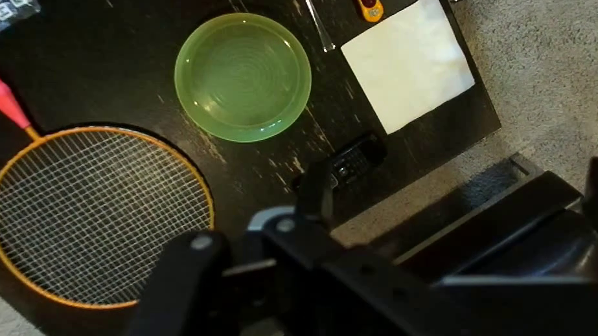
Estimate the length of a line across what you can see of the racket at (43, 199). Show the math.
Actual size: about 24.0 cm
Endpoints: (7, 267), (83, 126)
Size in pixels = sqrt((83 - 7)^2 + (267 - 126)^2) = 160 px
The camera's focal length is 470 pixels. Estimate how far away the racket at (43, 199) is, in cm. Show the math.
Distance = focal length * actual size / size in pixels = 470 * 24.0 / 160 = 70.5 cm
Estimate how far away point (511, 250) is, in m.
1.025
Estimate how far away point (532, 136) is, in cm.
127.8
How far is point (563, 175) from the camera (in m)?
1.335
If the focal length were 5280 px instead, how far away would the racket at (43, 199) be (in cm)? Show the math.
Distance = focal length * actual size / size in pixels = 5280 * 24.0 / 160 = 792.0 cm
